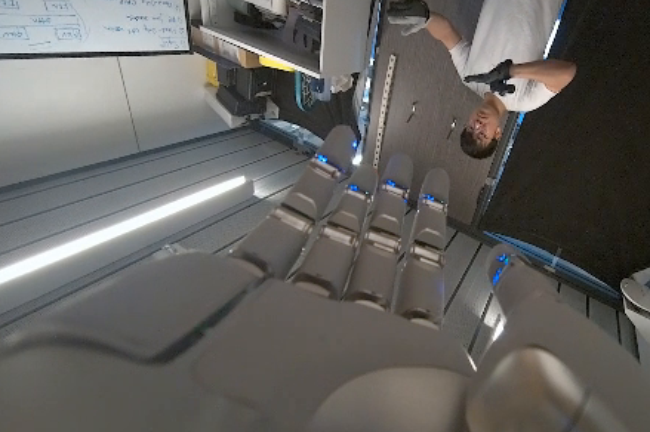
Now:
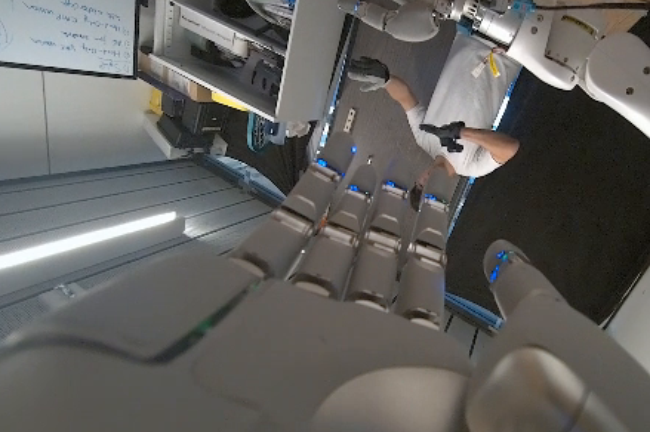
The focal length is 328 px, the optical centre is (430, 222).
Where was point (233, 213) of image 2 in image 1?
[292, 173]
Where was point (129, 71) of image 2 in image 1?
[186, 46]
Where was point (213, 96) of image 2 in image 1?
[261, 61]
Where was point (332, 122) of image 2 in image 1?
[373, 72]
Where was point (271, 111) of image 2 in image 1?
[316, 68]
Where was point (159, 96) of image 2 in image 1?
[214, 68]
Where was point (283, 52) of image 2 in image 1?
[320, 3]
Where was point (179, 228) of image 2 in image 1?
[250, 190]
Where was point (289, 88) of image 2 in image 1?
[329, 39]
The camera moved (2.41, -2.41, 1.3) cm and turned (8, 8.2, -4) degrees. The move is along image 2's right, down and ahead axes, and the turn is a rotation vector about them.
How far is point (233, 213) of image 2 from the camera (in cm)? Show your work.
In image 1: (292, 173)
Lens distortion: small
Corrected for the turn = (292, 173) rotated by (-8, -8.2, 4) degrees = (238, 206)
Shift in y = 206 − 213 = -7 px, too small to triangulate
Estimated depth ≈ 222.0 cm
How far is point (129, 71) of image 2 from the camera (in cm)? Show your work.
In image 1: (186, 46)
Lens distortion: small, but non-square pixels can throw off triangulation
Estimated depth ≈ 176.7 cm
